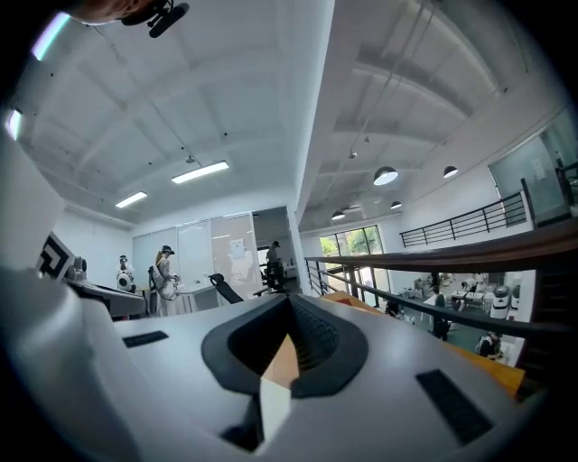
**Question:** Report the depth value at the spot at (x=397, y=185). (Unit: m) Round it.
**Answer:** Roughly 5.09 m

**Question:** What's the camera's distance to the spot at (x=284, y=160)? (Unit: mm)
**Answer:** Roughly 3353 mm

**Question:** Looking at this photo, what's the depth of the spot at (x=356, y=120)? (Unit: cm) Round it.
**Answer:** Roughly 236 cm

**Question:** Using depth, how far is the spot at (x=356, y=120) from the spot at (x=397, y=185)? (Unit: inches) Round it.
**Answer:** Roughly 175 in

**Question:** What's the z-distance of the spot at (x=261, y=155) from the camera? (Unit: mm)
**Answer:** Roughly 3059 mm

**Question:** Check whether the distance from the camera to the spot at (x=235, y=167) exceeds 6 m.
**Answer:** No

